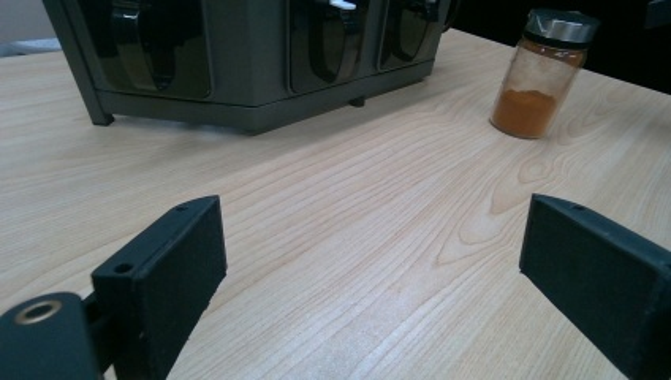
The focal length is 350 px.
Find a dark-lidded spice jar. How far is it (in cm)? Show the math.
Pixel: (545, 75)
Endpoints: (512, 60), (572, 84)
Span in pixels = sqrt((572 - 512)**2 + (84 - 60)**2) = 65 px
Real span ~ 5.0 cm
Distance = focal length * real span / span in pixels = 350 * 5.0 / 65 = 26.9 cm
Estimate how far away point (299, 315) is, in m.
0.15
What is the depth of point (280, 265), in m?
0.17
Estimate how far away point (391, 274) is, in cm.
16.9
